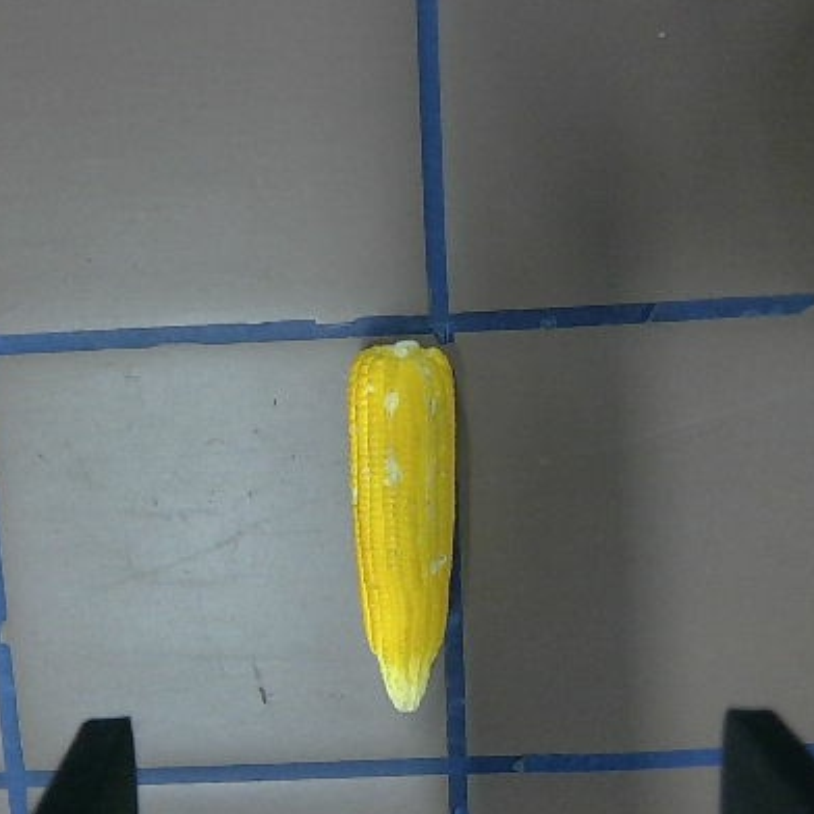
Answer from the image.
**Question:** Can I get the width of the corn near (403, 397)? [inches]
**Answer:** 1.8

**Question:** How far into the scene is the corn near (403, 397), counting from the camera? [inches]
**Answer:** 17.0

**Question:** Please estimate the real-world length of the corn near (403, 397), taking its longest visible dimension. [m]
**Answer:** 0.181

